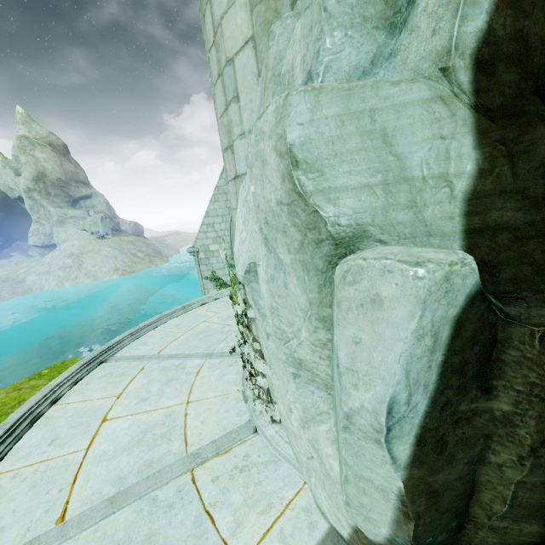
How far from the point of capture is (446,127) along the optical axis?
1.27m

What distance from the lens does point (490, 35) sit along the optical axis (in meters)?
1.21

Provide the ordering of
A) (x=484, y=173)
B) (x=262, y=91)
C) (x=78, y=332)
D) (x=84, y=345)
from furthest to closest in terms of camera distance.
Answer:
(x=78, y=332) > (x=84, y=345) > (x=262, y=91) > (x=484, y=173)

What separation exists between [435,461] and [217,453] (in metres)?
3.32

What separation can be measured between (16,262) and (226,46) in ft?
253

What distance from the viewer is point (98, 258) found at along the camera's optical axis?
46531 millimetres

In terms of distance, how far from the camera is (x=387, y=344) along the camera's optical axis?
1.08 meters

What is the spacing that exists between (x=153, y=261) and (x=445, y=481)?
183 feet

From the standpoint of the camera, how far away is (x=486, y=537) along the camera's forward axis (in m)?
1.46

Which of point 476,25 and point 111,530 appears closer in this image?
point 476,25

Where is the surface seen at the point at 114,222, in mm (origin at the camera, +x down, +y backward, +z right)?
(-10735, -58719, -34039)

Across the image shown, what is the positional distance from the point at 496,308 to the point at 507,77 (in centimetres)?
106

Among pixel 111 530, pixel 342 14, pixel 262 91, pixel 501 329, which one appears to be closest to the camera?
pixel 501 329

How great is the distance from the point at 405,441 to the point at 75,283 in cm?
5270

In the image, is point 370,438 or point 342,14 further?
point 342,14

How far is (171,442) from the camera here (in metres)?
4.05

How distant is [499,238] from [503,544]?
1620 millimetres

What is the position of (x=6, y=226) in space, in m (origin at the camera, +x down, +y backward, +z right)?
(-10.48, -61.56, -60.12)

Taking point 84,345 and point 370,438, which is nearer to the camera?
point 370,438

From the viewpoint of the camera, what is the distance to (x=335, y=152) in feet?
4.49

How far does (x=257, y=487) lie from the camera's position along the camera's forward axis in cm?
323

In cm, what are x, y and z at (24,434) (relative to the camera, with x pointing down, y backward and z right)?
(272, -457, -417)

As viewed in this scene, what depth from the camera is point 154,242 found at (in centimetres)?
6488
